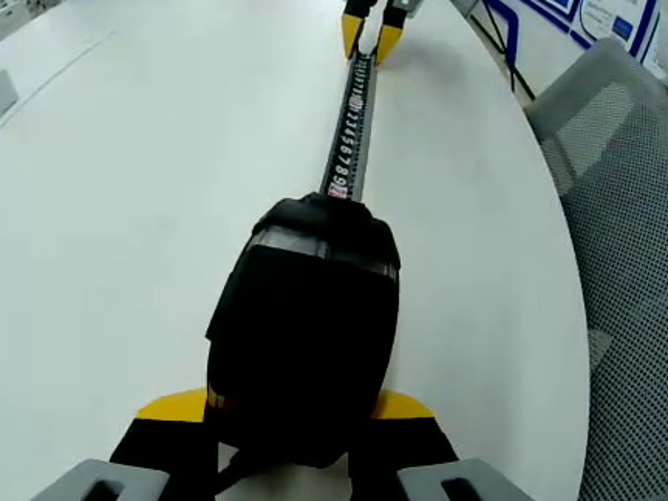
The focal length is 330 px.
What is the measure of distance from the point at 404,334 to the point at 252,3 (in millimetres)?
529

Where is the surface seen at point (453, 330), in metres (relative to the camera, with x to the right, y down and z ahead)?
(0.064, 0.042, 0.162)

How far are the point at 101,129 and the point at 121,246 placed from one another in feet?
0.437

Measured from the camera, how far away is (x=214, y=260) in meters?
0.164

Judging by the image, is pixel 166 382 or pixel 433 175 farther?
pixel 433 175

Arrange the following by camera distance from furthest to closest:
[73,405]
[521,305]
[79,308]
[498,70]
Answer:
[498,70] > [521,305] > [79,308] > [73,405]

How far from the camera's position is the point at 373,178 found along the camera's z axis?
212 millimetres

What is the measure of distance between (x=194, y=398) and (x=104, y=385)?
2.73 inches

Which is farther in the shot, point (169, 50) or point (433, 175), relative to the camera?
point (169, 50)

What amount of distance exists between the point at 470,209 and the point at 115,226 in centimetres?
23.0

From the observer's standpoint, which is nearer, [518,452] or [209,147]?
[518,452]

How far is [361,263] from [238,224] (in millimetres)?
123

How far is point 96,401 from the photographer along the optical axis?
112mm

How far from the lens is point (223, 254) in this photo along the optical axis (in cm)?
16.7

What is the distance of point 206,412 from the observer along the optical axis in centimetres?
8.1

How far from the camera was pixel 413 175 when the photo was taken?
219 mm

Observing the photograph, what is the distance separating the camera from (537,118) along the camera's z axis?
30.6 cm

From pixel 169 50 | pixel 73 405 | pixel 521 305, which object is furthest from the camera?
pixel 169 50

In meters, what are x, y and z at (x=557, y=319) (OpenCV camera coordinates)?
(0.148, 0.045, 0.174)

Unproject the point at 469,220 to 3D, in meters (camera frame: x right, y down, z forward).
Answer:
(0.091, -0.019, 0.205)

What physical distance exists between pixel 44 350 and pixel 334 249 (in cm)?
16.7

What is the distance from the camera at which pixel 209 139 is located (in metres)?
0.212

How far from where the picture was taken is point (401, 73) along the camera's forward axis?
30.7 cm
